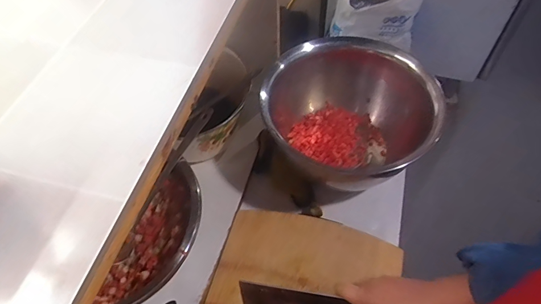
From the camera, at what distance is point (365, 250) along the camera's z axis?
0.621 metres

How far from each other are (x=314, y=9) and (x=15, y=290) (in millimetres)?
1830

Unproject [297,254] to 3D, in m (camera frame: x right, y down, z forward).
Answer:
(0.043, 0.163, 0.615)

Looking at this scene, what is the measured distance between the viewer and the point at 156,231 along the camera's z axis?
2.012 ft

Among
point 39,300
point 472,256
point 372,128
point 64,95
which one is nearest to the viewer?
point 39,300

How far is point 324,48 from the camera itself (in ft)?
2.350

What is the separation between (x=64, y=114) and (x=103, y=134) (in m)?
0.047

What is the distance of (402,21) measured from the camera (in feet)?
4.947

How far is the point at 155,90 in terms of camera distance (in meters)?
0.371

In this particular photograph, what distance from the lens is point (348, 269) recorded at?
0.605m

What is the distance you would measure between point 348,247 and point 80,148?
438 millimetres

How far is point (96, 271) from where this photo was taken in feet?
0.928

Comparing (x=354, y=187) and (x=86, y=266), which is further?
(x=354, y=187)

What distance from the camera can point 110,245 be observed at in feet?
0.965

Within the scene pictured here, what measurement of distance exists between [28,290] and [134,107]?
172 millimetres

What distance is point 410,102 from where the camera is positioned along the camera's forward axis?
0.748 m

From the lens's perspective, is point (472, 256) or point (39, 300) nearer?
point (39, 300)

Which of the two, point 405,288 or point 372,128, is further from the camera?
point 372,128

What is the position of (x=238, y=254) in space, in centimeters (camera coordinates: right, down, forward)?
(-5.1, 16.4, 62.1)

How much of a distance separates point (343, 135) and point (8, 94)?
0.554 meters

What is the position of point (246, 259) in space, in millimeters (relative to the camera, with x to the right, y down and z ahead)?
(-38, 171, 616)

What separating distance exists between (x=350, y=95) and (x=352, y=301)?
440 millimetres

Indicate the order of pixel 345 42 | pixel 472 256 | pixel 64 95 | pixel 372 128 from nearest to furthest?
pixel 64 95 → pixel 472 256 → pixel 345 42 → pixel 372 128
